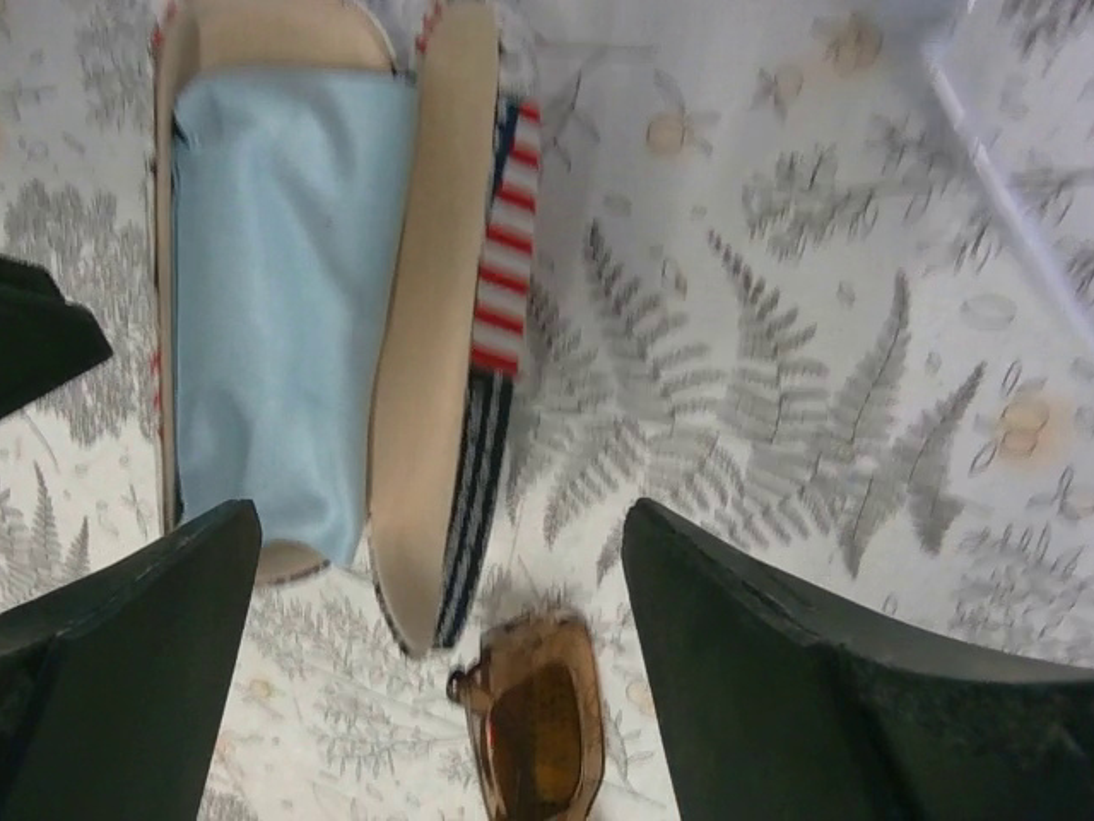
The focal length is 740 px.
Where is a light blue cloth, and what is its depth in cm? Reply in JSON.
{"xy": [296, 141], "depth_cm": 17.9}
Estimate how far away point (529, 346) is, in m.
0.203
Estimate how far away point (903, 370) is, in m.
0.175
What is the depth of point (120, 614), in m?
0.087
